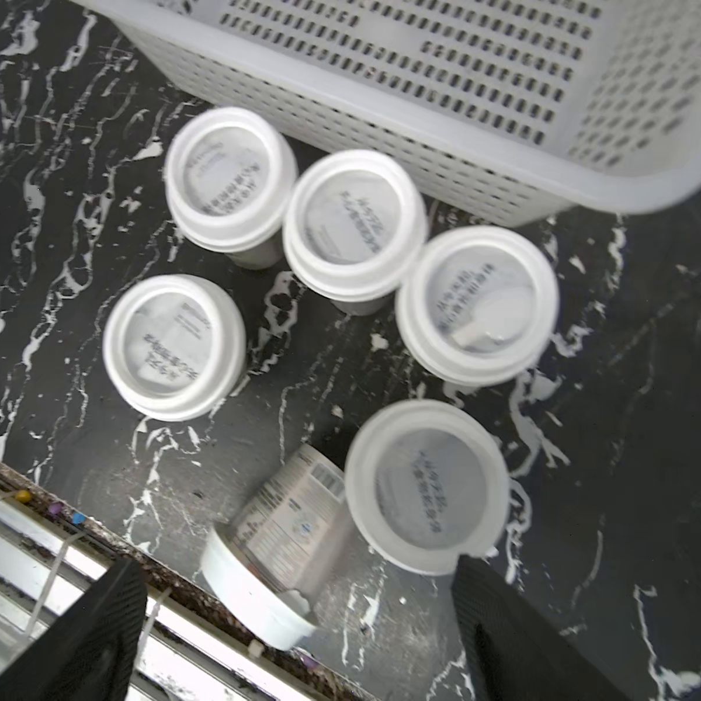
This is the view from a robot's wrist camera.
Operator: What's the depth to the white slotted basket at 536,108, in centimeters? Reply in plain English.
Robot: Seen from the camera, the white slotted basket at 536,108 lies at a depth of 27 cm.
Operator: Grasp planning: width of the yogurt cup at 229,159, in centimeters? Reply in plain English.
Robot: The width of the yogurt cup at 229,159 is 7 cm.
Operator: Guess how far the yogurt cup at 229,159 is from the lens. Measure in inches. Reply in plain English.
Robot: From the lens, the yogurt cup at 229,159 is about 9 in away.
